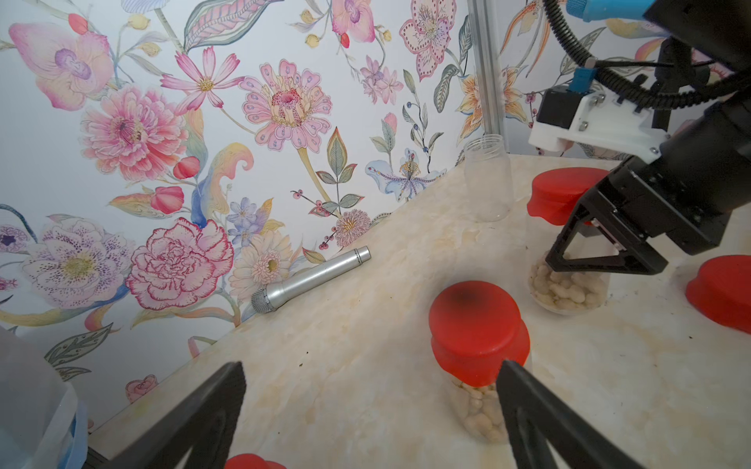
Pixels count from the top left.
Query: If you trim the photo inward from its right edge, which gets cut off first, the silver microphone or the jar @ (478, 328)?
Result: the jar
Query: To make the silver microphone's bounding box enclose the jar as well, do you extend it on the right or left side?
Result: right
Query: If you cut the photo in half but wanted to keep the red lid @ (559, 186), which half would you keep, left or right?
Result: right
Query: If the rule is 'grab the red lid unless it is farther from the camera than the silver microphone', should the red lid be grabbed?
Result: yes
Query: A list sorted from nearest to farthest from the camera puts the jar before the silver microphone. Is that order wrong or correct?
Result: correct
Query: To move the red lid toward the frame edge it is already nearest, should the wrist yaw left or right?
Result: left
